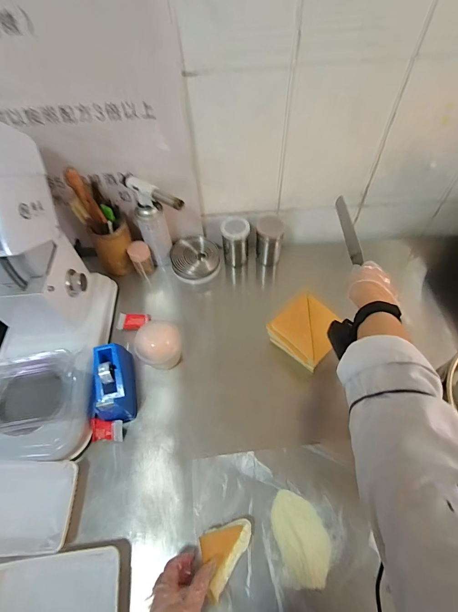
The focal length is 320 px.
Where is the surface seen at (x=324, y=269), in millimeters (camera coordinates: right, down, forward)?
(259, -98, 866)

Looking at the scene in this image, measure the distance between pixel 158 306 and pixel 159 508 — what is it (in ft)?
2.014

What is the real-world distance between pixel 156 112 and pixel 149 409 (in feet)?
1.838

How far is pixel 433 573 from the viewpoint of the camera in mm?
180

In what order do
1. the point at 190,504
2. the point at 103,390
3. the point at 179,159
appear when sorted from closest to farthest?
the point at 190,504 < the point at 103,390 < the point at 179,159

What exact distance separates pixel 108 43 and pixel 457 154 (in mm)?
699

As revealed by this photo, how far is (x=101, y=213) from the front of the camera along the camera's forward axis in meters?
0.692

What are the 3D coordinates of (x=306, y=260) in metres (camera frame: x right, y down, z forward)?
(0.212, -0.124, 0.874)

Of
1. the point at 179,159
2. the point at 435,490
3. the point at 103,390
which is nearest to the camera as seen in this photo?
the point at 435,490

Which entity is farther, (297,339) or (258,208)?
(258,208)

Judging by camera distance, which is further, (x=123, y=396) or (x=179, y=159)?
(x=179, y=159)

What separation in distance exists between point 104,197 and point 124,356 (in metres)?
0.369

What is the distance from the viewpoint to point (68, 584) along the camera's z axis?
466mm

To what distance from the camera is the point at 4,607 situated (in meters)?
0.453

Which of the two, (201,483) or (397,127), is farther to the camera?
(397,127)

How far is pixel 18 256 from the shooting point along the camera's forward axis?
536mm

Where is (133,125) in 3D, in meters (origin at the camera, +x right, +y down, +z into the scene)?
(-0.179, -0.338, 0.601)

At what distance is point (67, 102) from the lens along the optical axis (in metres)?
0.562

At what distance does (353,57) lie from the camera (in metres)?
0.526

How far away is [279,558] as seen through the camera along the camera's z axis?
0.495m

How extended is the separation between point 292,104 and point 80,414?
68.7cm

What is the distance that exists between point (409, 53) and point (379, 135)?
13.5 centimetres

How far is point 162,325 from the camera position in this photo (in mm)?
611
